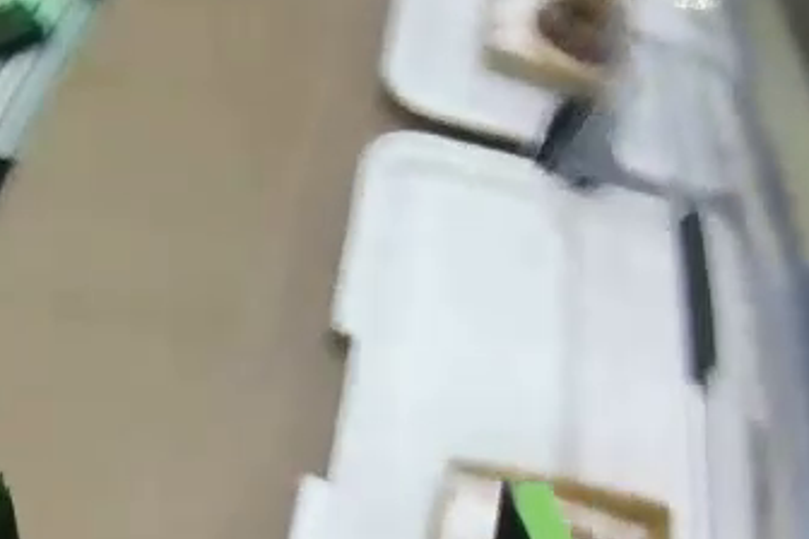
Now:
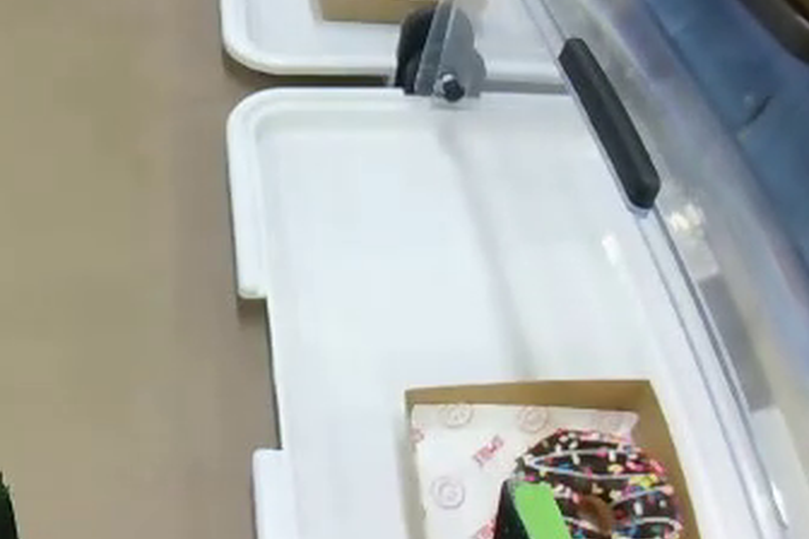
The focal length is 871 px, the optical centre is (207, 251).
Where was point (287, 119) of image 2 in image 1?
[420, 165]
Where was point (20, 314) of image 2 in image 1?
[128, 291]
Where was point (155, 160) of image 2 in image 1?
[288, 172]
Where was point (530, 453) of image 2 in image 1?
out of view
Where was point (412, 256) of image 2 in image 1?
[499, 331]
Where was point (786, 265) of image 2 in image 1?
out of view
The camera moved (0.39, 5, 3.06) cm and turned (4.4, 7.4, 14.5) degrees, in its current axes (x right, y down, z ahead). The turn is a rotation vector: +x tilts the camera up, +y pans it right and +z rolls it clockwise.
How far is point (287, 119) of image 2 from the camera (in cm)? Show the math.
In image 1: (420, 165)
Lens distortion: small
Corrected for the turn = (420, 165) rotated by (-4.4, -7.4, -14.5) degrees = (285, 197)
Shift in y = 197 - 119 = 78 px
Pixels from centre = 197 - 251 = -54 px
Depth = (focal length * move down - pixels from centre * move ahead) / shift = (871 * 5 - (-54) * 3.06) / 78 = (4355 - (-165.24)) / 78 = 4520.24 / 78 = 58.0 cm
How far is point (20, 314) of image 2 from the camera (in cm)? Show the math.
In image 1: (128, 291)
Lens distortion: small
Corrected for the turn = (128, 291) rotated by (-4.4, -7.4, -14.5) degrees = (34, 393)
Shift in y = 393 - 314 = 79 px
Pixels from centre = 393 - 251 = 142 px
Depth = (focal length * move down - pixels from centre * move ahead) / shift = (871 * 5 - 142 * 3.06) / 79 = (4355 - 434.52) / 79 = 3920.48 / 79 = 49.6 cm
